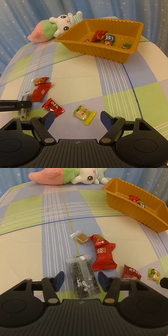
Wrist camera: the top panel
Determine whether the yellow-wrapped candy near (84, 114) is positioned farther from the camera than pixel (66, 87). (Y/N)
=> N
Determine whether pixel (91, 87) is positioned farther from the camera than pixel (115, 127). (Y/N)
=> Y
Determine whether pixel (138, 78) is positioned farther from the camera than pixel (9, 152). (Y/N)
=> Y
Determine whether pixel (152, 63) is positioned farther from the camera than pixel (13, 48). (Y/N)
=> N
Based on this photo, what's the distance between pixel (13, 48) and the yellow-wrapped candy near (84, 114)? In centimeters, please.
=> Best guess: 96.6cm.
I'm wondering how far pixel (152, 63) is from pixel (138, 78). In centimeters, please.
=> About 7.9cm apart.
